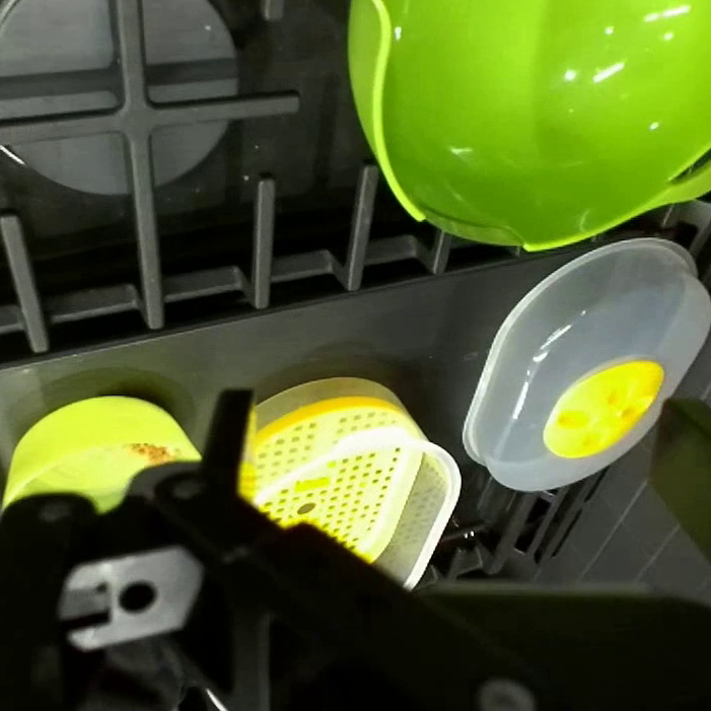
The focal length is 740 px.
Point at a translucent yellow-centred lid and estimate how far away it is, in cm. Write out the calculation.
Location: (603, 403)
Endpoints: (546, 444), (662, 370)
Apparent size = √((662 − 546)² + (444 − 370)²) = 138 px
True size ≈ 10.0 cm
Distance = focal length × true size ÷ apparent size = 740 × 10.0 ÷ 138 = 53.6 cm
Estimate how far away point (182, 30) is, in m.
0.326
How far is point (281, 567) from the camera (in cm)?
9.0
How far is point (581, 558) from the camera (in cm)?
81.1
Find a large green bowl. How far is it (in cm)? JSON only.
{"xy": [568, 100], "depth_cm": 35.2}
